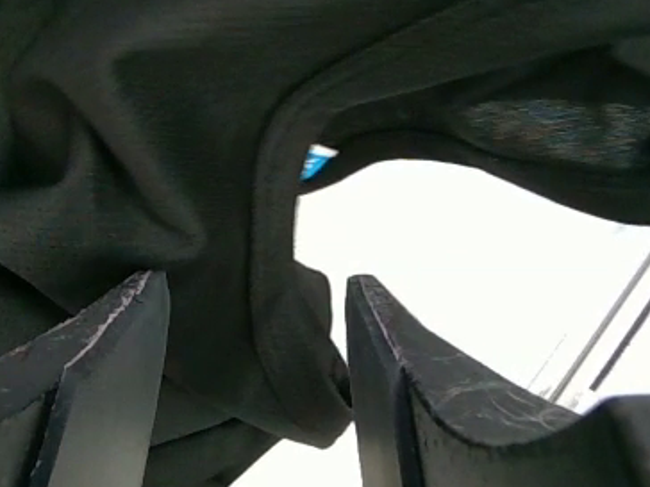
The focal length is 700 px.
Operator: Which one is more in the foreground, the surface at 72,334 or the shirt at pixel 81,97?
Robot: The surface at 72,334.
